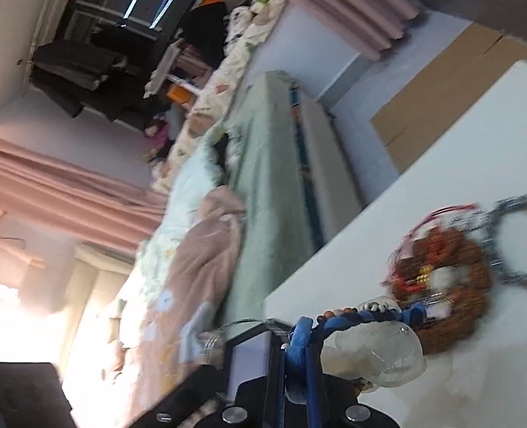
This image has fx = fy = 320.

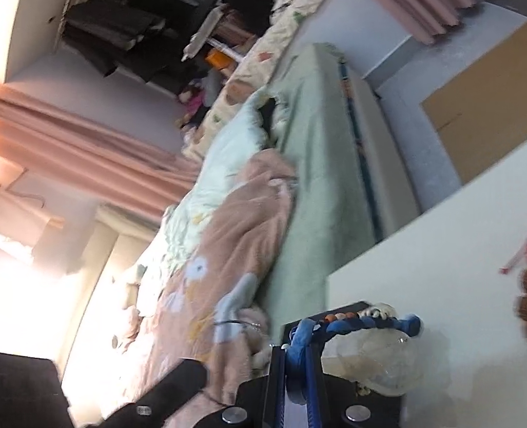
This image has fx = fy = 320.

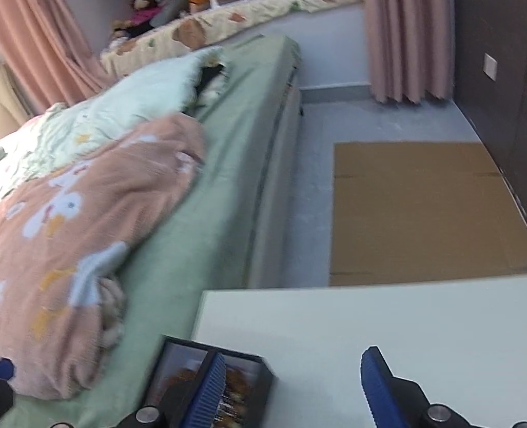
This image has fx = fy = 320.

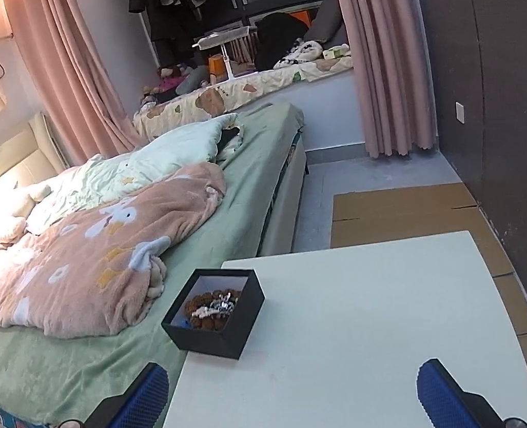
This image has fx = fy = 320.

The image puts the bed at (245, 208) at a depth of 0.814 m.
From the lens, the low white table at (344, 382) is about 0.314 m away.
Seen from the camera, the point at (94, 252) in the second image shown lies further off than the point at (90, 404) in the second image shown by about 0.697 m.
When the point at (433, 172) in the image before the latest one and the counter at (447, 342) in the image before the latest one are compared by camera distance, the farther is the point at (433, 172) in the image before the latest one.
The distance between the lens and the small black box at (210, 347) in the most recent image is 0.394 m.
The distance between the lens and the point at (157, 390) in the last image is 0.093 m.
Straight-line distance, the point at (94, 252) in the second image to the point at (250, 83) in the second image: 1.742 m.
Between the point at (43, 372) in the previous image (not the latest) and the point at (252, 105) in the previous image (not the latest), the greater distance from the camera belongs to the point at (252, 105) in the previous image (not the latest).
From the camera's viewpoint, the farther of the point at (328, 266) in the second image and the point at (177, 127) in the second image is the point at (177, 127) in the second image.
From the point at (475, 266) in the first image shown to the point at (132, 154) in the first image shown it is 2.686 m.
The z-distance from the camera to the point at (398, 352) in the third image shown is 0.268 m.
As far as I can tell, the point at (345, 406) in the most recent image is 0.288 m from the camera.
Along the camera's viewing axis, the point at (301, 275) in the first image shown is 0.396 m out.
